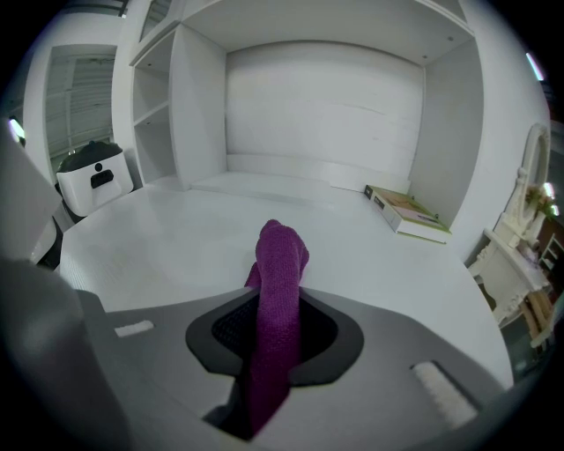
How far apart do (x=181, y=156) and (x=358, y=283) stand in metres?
0.47

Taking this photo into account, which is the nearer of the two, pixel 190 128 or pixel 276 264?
pixel 276 264

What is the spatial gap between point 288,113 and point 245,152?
0.22 meters

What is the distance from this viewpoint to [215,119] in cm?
36.8

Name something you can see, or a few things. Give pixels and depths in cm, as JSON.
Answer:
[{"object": "tabletop", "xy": [159, 237], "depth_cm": 17.2}, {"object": "cloth", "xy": [279, 265], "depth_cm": 8.6}]

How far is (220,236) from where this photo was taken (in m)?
0.19

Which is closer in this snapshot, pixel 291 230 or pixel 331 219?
pixel 291 230

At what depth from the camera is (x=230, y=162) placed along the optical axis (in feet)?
1.62

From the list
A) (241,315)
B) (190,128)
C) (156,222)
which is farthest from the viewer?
(190,128)

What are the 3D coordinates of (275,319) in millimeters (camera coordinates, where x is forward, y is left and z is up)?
(69, 3, -58)

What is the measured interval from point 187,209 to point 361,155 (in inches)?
20.52

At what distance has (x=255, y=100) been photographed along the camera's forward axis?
1.224ft

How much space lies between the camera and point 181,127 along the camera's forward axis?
10.36 inches

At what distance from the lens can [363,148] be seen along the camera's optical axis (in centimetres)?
36.3

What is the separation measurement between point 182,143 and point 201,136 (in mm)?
75

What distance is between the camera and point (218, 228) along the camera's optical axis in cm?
20.3

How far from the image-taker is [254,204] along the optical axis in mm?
279

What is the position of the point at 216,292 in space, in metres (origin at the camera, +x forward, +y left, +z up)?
(0.116, 0.063, -0.070)
